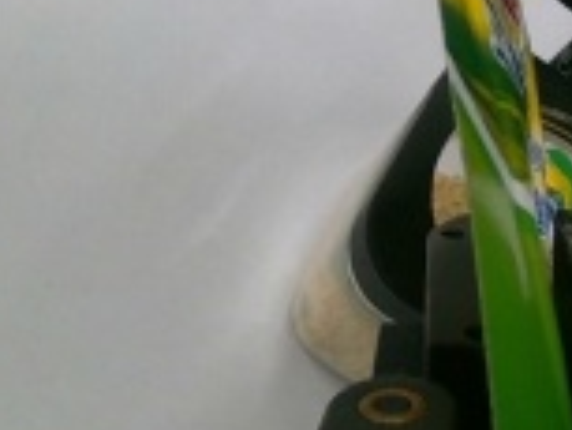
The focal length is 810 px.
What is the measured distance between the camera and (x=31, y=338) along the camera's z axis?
230mm

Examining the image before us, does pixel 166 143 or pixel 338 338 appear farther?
pixel 166 143

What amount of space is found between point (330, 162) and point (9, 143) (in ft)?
0.30

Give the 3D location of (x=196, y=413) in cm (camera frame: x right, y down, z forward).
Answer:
(-2.4, 5.5, 23.2)

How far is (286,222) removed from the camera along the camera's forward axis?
0.26 m

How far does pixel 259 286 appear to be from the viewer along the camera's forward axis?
247 mm

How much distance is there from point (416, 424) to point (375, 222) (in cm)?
10.3

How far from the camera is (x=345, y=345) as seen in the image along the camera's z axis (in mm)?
229

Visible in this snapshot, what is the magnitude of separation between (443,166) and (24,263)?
121 mm

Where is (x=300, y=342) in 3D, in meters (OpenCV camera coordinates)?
(0.005, 0.038, 0.245)

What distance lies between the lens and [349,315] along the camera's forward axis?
22.8 cm

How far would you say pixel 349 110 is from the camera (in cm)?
27.3

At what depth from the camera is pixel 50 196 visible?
244 millimetres

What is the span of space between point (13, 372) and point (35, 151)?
62 millimetres

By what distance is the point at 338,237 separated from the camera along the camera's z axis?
256 mm

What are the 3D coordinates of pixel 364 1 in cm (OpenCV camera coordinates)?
(2.9, -7.4, 28.8)

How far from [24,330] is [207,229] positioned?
0.06m

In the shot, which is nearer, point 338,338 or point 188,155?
point 338,338

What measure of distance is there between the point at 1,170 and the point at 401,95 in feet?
0.41

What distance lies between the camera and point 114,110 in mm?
256
